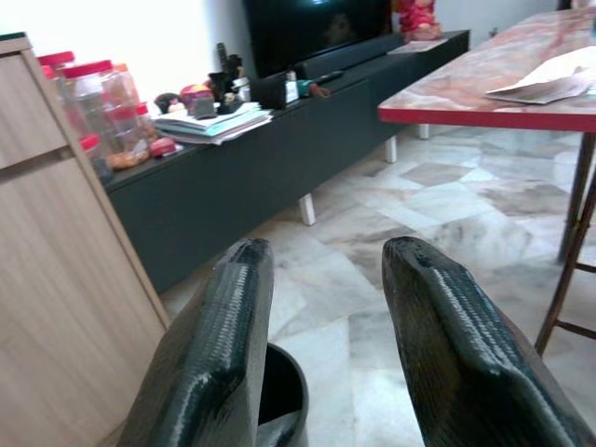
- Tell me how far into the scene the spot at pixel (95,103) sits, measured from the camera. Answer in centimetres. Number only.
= 93.5
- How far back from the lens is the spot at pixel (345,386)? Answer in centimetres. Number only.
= 99.0
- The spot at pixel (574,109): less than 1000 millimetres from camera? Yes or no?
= Yes.
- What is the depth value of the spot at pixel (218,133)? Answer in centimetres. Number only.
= 104.7
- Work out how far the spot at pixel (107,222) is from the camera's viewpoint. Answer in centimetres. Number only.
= 77.1
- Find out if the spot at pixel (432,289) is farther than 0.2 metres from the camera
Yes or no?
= No.
